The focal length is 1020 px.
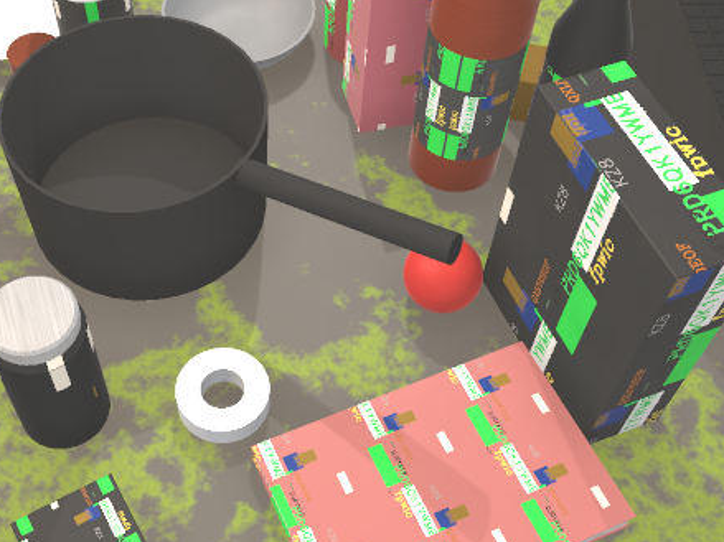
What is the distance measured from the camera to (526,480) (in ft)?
2.31

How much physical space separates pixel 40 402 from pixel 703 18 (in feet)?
2.33

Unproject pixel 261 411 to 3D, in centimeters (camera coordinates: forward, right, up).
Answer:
(71.8, -7.1, -9.9)

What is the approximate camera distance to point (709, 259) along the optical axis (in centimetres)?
57.6

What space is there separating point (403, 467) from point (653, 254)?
0.757 feet

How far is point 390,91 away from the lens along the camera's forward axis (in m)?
0.87

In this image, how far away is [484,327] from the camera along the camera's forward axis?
0.79 m

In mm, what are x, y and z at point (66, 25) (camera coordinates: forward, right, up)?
(831, -244, 203)

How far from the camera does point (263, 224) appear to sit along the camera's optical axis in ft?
2.74

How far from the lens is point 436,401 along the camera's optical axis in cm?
73.4

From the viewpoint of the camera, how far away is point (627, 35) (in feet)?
2.51

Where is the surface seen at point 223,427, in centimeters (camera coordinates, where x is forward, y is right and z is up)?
(70.9, -9.7, -11.0)

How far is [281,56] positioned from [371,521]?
16.80 inches

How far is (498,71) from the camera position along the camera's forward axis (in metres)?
0.76

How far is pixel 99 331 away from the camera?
768mm
